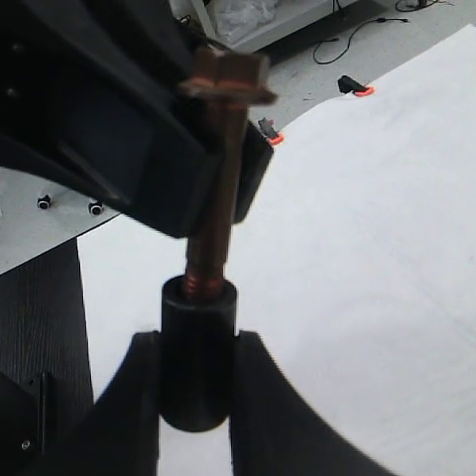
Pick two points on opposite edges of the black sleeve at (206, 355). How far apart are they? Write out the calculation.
Actual span ≈ 1.6 cm
Edge pixels: (161, 352), (233, 357)
Span in pixels = √((233 − 161)² + (357 − 352)²) = 72 px
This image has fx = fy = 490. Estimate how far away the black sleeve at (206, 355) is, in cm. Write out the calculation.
Distance from the camera = focal length × actual span / span in pixels = 490 × 1.6 / 72 = 10.9 cm
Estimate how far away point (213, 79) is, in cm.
9.2
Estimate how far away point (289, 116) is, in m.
1.919
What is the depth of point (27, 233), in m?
2.189
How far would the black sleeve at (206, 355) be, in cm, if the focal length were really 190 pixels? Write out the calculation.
Distance from the camera = focal length × actual span / span in pixels = 190 × 1.6 / 72 = 4.2 cm
